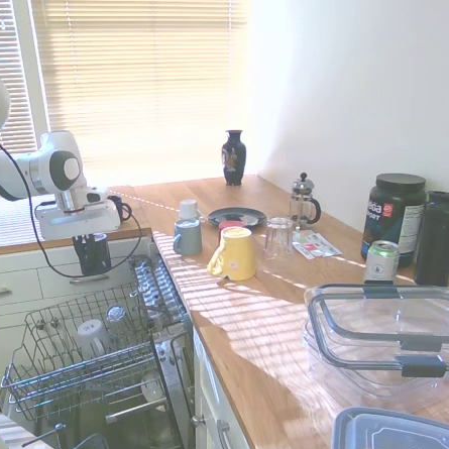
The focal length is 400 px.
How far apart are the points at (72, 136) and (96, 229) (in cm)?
22.8
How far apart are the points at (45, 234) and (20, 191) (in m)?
0.168
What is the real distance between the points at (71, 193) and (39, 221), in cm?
12.4
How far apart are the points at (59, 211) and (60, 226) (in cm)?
3.9
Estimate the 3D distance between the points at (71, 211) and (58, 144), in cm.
16.5
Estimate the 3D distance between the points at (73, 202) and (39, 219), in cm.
11.0
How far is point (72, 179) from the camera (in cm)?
87.0
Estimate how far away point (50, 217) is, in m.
0.985
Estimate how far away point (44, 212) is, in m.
0.979
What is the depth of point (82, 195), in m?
0.940
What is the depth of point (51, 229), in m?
0.993
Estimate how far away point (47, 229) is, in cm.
99.4
